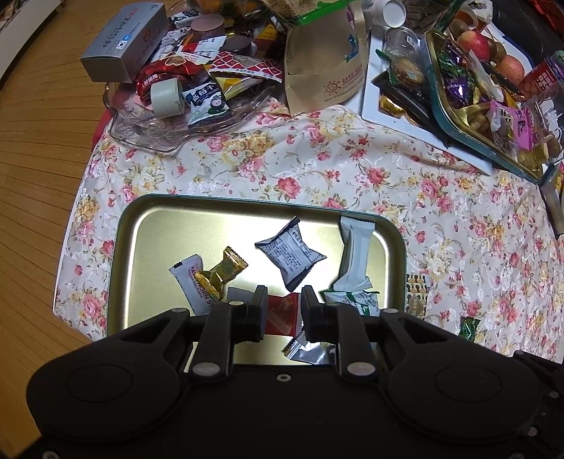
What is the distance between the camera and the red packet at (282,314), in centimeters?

About 25.5 centimeters.

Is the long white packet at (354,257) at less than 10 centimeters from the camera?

No.

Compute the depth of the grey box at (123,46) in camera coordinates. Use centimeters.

I'd say 21.9 centimeters.

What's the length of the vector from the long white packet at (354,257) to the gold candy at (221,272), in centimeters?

Close to 13.3 centimeters.

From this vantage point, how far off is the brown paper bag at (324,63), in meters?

0.252 meters.

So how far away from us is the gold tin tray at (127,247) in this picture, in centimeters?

The depth is 25.7 centimeters.

